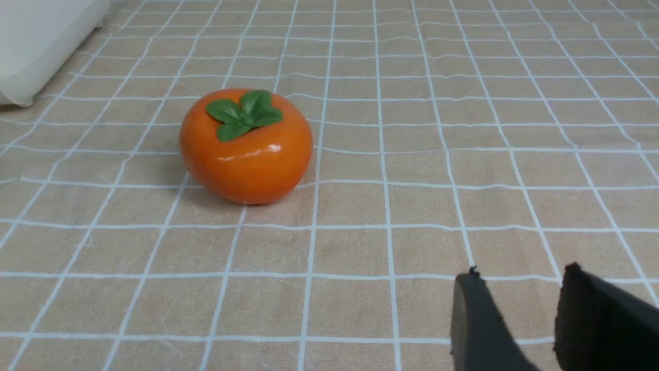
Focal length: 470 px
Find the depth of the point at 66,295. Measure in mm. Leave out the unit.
268
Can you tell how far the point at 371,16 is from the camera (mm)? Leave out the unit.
557
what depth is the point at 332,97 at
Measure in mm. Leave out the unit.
422
